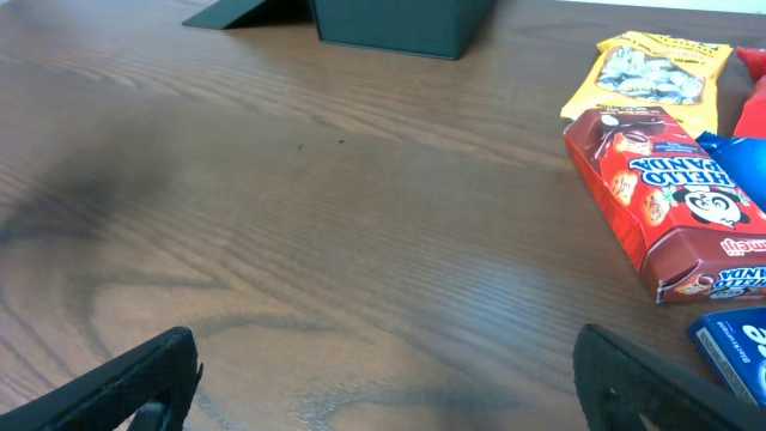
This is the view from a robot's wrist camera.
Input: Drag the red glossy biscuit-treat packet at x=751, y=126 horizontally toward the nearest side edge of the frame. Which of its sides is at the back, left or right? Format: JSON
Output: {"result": "left"}
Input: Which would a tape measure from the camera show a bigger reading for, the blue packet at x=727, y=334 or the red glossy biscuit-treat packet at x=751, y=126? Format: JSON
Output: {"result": "the red glossy biscuit-treat packet"}
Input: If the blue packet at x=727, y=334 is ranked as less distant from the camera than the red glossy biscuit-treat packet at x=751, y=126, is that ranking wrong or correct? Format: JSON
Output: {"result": "correct"}
